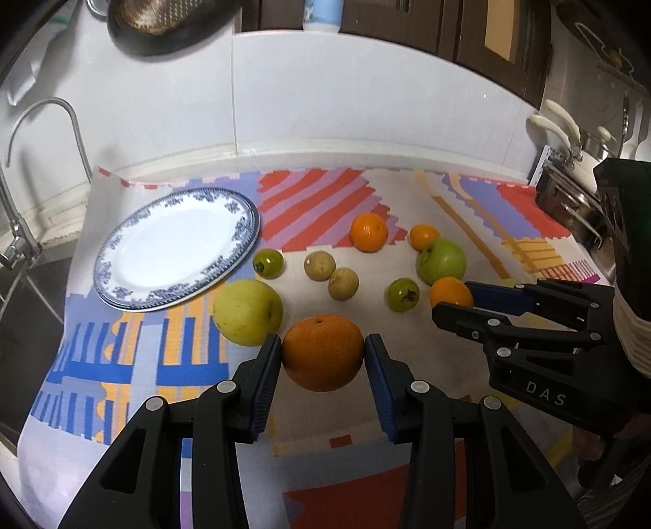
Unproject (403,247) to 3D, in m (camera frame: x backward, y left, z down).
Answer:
(-0.280, -0.094, -0.034)

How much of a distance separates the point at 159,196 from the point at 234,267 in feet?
0.770

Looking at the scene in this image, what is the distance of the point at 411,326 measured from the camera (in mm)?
204

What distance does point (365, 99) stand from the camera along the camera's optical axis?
32.7 centimetres

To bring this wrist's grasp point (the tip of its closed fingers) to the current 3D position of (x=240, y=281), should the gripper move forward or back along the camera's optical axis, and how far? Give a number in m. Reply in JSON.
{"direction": "forward", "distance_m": 0.041}

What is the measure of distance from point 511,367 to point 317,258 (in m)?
0.176

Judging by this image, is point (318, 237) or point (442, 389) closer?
point (442, 389)

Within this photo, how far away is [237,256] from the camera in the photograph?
0.230 m

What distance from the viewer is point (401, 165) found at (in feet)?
1.354

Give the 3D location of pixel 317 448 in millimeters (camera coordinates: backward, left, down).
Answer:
(-134, 4, 111)

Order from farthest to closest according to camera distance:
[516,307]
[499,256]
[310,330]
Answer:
[499,256]
[516,307]
[310,330]

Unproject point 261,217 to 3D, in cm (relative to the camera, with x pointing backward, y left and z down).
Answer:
(-30.2, 7.7, -7.4)

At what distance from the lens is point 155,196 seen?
0.317 metres

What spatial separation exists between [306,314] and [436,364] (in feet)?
0.381

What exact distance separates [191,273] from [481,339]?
0.812 ft

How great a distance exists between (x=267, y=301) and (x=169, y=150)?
345 mm

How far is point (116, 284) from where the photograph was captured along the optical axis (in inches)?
7.84

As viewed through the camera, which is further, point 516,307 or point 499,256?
point 499,256

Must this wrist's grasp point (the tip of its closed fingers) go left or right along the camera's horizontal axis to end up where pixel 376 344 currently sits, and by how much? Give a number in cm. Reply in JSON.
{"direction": "right", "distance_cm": 2.4}

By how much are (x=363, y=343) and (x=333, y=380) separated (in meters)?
0.025

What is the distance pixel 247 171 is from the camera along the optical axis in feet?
1.209

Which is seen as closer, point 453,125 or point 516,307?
point 516,307

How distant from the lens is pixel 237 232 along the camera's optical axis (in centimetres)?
26.3

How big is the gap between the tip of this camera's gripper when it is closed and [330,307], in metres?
0.084

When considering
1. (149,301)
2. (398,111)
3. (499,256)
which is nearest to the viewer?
(149,301)

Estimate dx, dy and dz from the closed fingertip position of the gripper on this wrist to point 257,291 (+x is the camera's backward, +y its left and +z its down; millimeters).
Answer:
(-36, 44, -24)

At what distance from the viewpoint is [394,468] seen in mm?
124
